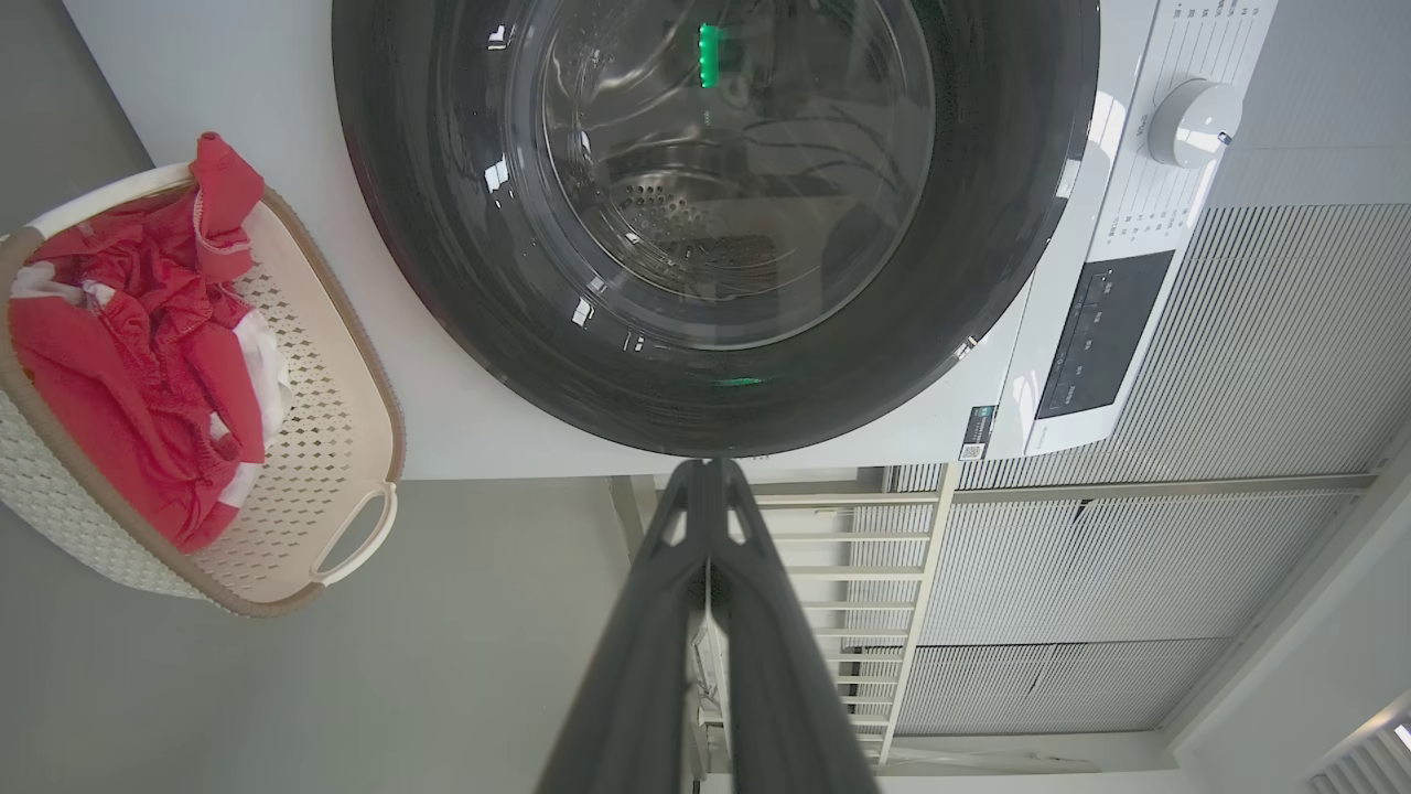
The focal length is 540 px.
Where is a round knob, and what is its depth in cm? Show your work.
Position in the image: (1203, 108)
Endpoints: (1185, 167), (1205, 81)
Apparent size = √((1205 − 1185)² + (167 − 81)²) = 88 px
True size ≈ 5.4 cm
Distance from the camera = focal length × true size ÷ apparent size = 540 × 5.4 ÷ 88 = 33.1 cm
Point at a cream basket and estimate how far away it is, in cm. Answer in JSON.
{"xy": [261, 571], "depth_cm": 40.8}
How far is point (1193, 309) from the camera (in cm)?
139.8
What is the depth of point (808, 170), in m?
0.404
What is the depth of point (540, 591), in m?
1.160
